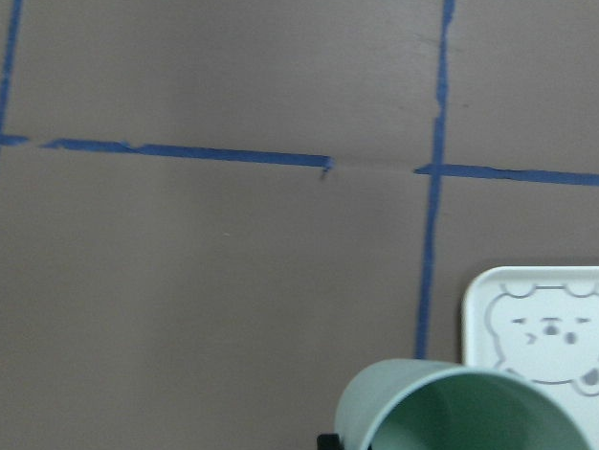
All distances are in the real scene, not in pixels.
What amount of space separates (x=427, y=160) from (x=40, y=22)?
377 millimetres

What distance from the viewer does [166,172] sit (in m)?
0.391

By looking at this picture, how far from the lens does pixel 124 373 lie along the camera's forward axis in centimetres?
37.8

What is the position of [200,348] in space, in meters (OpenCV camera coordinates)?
(-0.084, 0.105, 0.377)

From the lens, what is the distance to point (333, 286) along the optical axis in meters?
0.375

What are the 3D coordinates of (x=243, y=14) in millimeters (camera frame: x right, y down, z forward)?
(-51, -191, 400)

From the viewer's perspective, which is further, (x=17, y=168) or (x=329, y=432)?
(x=17, y=168)

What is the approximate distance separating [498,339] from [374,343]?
100 mm

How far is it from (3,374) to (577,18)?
589 mm

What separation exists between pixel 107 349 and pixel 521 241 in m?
0.364

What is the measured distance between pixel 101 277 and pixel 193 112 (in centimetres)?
16.6

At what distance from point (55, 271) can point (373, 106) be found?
315 millimetres

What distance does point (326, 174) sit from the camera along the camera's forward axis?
1.258ft

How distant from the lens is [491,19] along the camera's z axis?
388mm

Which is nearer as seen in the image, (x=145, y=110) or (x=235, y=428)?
(x=235, y=428)

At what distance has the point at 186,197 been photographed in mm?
388

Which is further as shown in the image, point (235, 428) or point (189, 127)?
point (189, 127)

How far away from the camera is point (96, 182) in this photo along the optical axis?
39.4 cm

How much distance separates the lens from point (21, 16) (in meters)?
0.411

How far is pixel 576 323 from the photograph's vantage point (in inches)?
14.21

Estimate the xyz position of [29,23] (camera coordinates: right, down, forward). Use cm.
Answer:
(-25.2, -18.8, 41.0)
